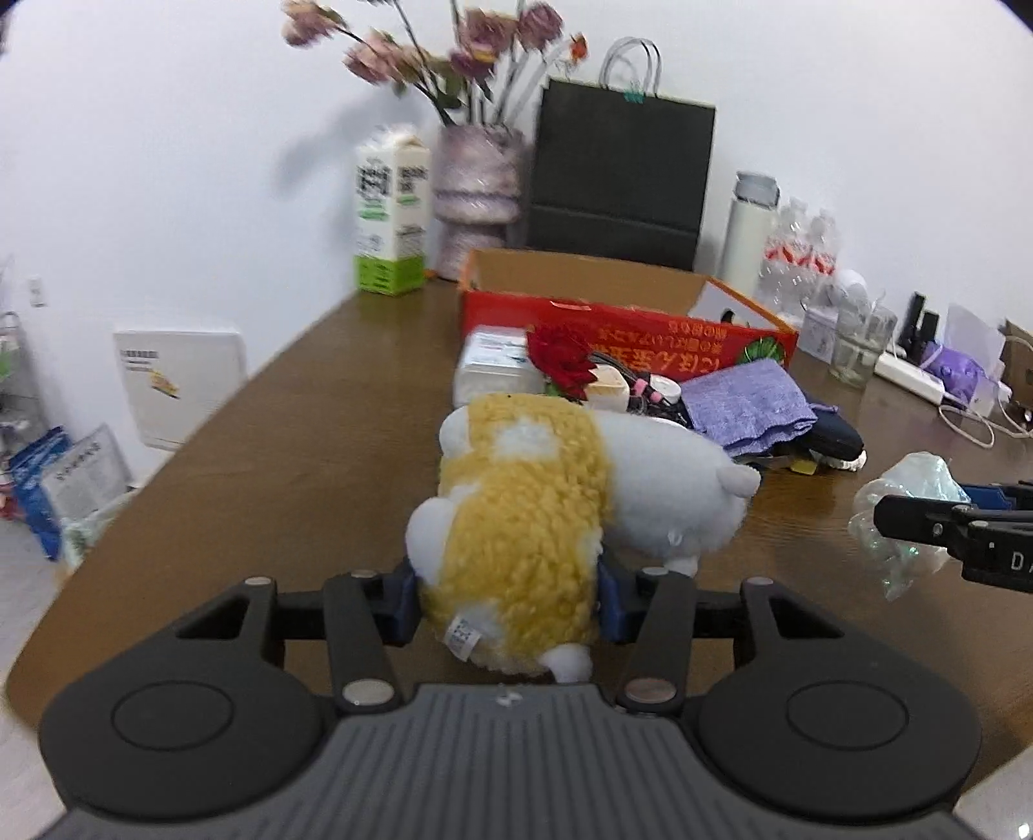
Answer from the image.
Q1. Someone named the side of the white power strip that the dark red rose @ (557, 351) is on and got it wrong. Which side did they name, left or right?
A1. Right.

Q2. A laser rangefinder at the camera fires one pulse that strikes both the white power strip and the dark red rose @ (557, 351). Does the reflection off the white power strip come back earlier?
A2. No.

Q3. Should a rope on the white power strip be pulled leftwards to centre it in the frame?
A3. Yes.

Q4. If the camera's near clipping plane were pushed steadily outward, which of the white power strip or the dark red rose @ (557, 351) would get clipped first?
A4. The dark red rose.

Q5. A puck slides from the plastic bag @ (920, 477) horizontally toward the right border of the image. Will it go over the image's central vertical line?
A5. No.

